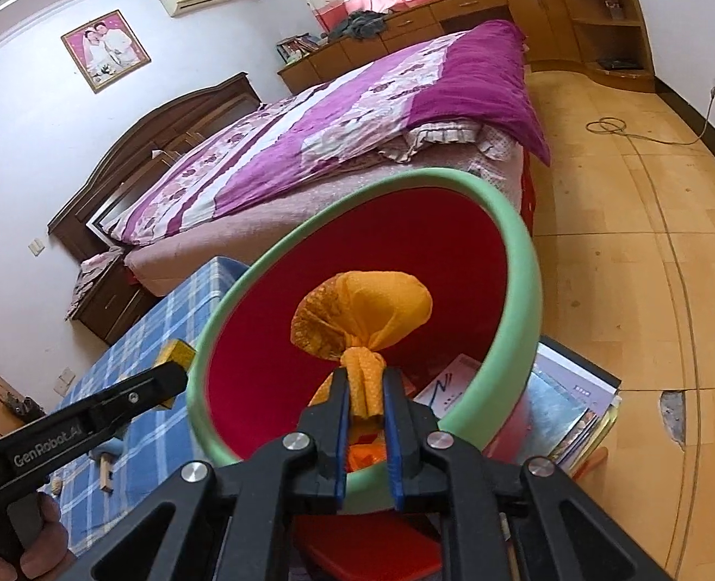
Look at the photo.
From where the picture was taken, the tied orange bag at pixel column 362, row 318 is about 0.128 m away.
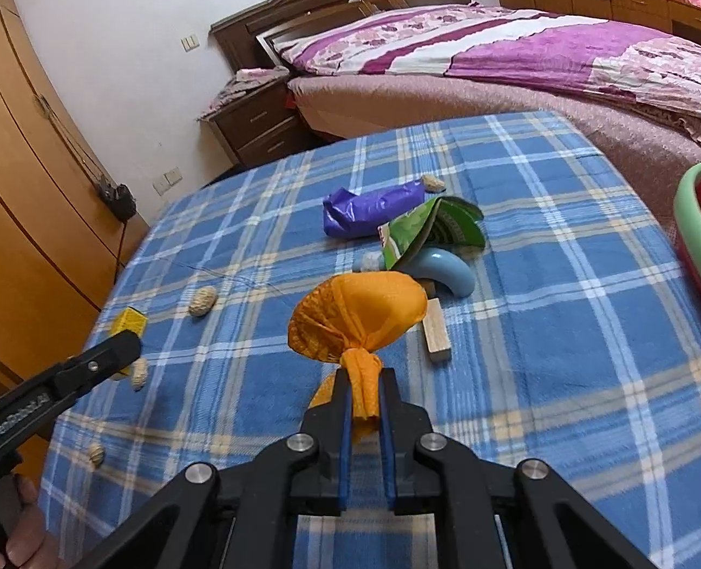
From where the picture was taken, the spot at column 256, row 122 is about 1.493 m away.
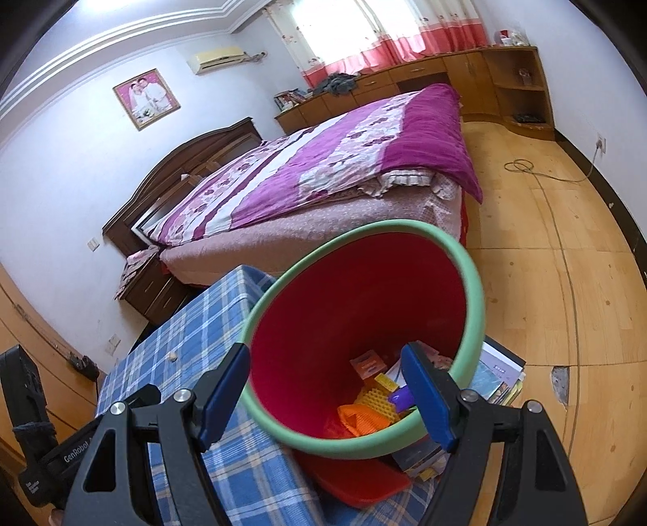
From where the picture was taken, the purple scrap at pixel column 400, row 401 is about 0.311 m away.
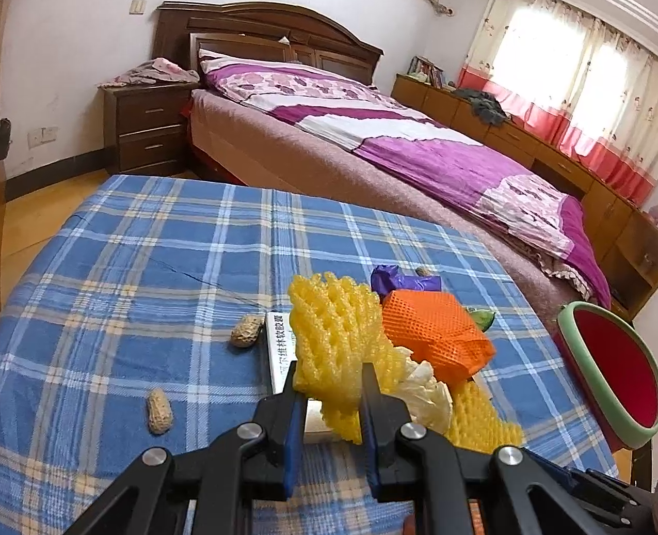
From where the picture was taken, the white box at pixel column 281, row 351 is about 0.191 m away.
